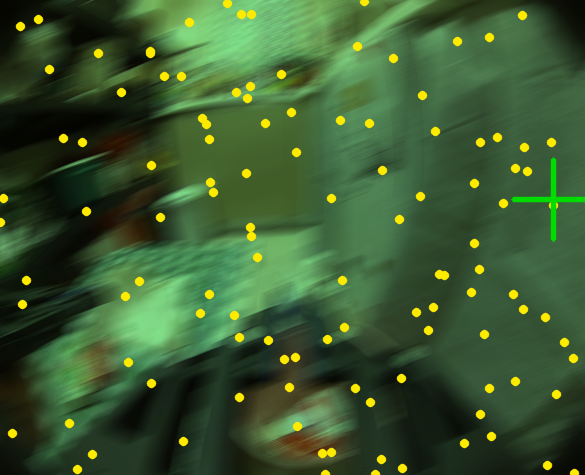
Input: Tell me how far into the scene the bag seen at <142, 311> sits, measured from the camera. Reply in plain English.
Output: The bag seen at <142, 311> has a depth from the camera of 19.3 centimetres.
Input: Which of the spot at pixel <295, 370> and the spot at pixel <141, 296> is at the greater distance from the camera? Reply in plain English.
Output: In this photo, of the spot at pixel <295, 370> and the spot at pixel <141, 296>, the more distant one is the spot at pixel <295, 370>.
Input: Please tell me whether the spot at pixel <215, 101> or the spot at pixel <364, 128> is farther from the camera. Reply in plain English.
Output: Of the spot at pixel <215, 101> and the spot at pixel <364, 128>, the camera is farther from the spot at pixel <215, 101>.
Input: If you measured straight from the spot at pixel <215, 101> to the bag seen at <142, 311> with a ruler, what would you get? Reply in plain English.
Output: In the real scene, the spot at pixel <215, 101> and the bag seen at <142, 311> are separated by 116.1 centimetres, point to point.
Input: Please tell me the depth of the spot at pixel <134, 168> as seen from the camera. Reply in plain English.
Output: The depth of the spot at pixel <134, 168> is 88.2 centimetres.
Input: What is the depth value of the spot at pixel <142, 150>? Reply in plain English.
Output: From the lens, the spot at pixel <142, 150> is about 96.6 centimetres away.
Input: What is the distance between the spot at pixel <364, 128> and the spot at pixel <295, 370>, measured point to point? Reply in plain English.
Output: The spot at pixel <364, 128> and the spot at pixel <295, 370> sit about 51.7 centimetres from each other.
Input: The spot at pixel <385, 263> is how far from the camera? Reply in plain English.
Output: In this image, the depth of the spot at pixel <385, 263> is roughly 43.5 centimetres.
